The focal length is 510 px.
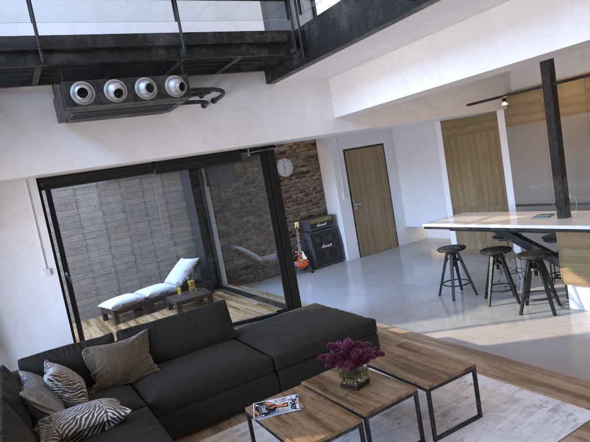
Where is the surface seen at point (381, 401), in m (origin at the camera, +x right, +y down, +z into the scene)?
(0.49, 0.97, 2.88)

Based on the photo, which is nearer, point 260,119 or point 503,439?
point 503,439

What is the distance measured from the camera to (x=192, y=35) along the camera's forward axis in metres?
4.31

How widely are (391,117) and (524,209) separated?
2692 millimetres

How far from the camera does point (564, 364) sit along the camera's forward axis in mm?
4142

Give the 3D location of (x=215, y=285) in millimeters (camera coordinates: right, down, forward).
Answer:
(-949, 671, 6078)

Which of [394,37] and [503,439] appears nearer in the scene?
[503,439]

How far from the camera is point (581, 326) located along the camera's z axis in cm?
483

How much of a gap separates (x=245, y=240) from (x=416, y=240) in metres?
5.60

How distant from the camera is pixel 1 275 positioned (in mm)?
4626

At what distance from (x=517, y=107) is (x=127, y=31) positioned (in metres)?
5.28

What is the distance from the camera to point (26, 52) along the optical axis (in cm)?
375

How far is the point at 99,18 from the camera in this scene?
3.93m

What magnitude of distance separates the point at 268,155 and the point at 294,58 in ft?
4.64

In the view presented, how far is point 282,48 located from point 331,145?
4.92 m

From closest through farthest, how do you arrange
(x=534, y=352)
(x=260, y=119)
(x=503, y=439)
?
(x=503, y=439) < (x=534, y=352) < (x=260, y=119)

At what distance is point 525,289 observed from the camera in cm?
537

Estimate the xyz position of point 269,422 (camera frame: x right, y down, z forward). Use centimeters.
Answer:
(-14, 109, 287)

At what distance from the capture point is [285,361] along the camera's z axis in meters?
3.94

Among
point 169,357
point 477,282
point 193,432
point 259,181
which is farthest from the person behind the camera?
point 477,282

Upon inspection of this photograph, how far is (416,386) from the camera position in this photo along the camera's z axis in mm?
3055

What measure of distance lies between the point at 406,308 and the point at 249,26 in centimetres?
383
